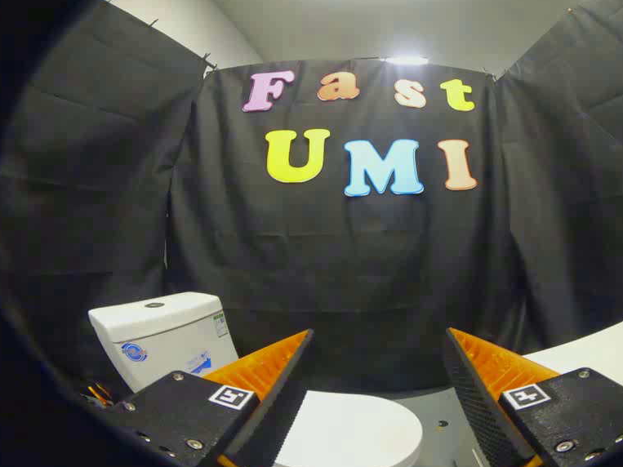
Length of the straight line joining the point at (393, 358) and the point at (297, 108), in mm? about 1473 mm
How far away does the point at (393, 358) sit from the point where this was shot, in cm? about 108.7 cm
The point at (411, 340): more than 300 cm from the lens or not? no
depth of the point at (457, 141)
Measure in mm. about 1025 mm
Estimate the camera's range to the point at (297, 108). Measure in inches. about 46.9 in
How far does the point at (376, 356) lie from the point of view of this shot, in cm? about 110.4 cm
